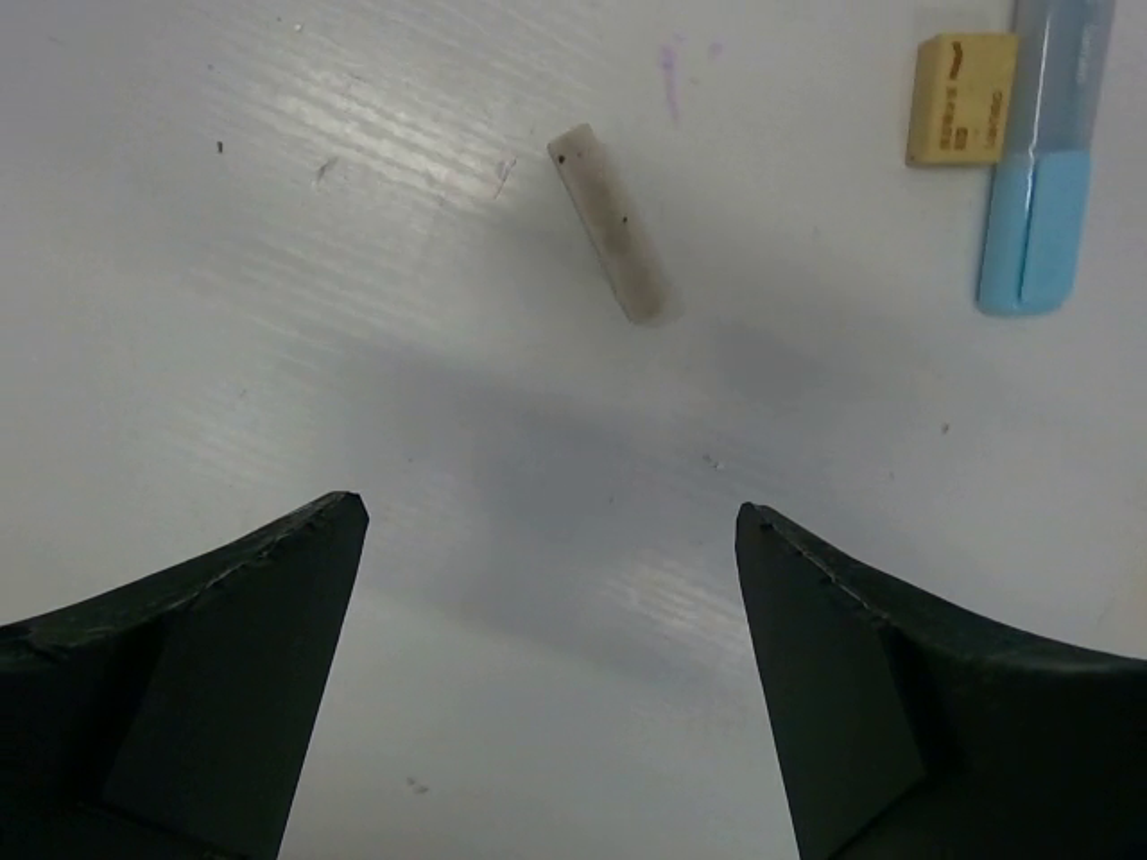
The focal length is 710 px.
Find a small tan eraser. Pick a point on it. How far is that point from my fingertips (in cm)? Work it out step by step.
Where the fingertips would meet: at (544, 515), depth ≈ 14.9 cm
Small tan eraser: at (965, 70), depth ≈ 18.5 cm
Forward = object depth − fingertip depth = 18.5 − 14.9 = 3.6 cm
Right of the fingertips ≈ 11.0 cm
Down from the fingertips ≈ -11.4 cm
Total distance = √(forward² + right² + down²) = √(3.6² + 11.0² + (-11.4)²) = 16.2 cm
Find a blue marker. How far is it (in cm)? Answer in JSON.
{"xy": [1036, 210], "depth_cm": 19.3}
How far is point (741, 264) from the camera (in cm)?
20.8
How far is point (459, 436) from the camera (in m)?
0.219
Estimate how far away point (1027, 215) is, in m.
0.195
